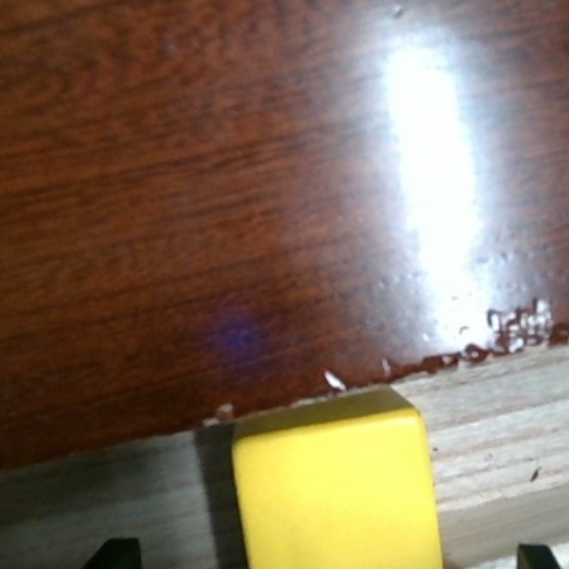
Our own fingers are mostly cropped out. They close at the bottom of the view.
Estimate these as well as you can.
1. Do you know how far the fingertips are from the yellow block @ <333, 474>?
~23 mm.
